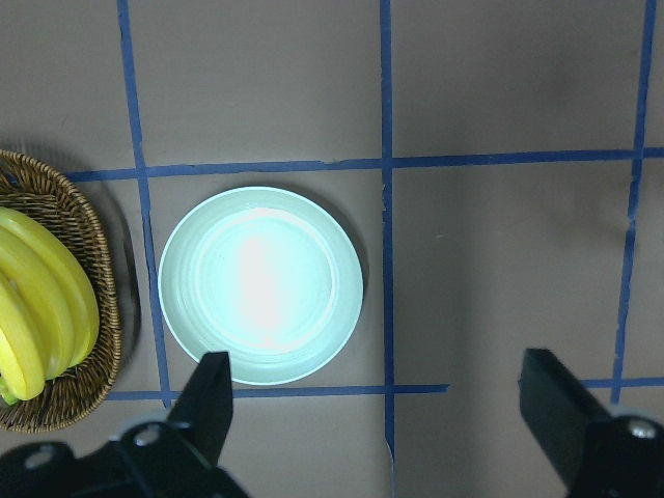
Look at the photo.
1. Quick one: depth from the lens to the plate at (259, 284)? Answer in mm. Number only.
484
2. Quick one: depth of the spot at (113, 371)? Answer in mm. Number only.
470
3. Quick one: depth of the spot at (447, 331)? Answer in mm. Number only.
500
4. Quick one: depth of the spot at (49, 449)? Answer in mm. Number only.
95
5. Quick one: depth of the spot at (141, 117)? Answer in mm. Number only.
459
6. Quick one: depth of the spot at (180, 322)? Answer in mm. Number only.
483
